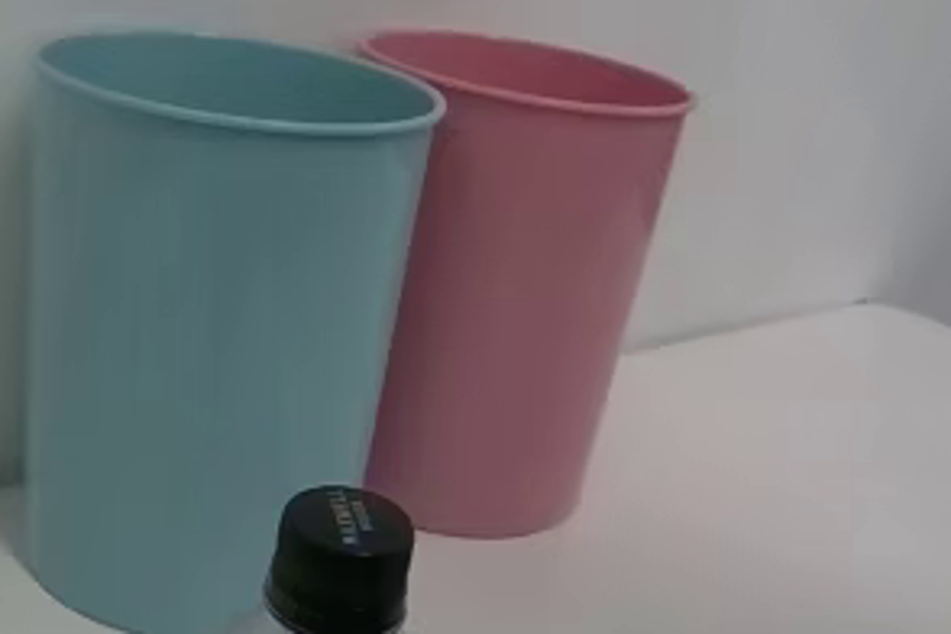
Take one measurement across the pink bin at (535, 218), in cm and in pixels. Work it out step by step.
True span ≈ 26.3 cm
Opposite edges: (527, 43), (527, 532)
Apparent span = 532 − 43 = 489 px
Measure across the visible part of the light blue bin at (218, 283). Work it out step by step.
True span ≈ 14.3 cm
Opposite edges: (29, 313), (382, 363)
Apparent span = √((382 − 29)² + (363 − 313)²) = 357 px
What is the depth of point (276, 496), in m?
0.51
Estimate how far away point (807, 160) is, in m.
0.92
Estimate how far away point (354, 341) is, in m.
0.50
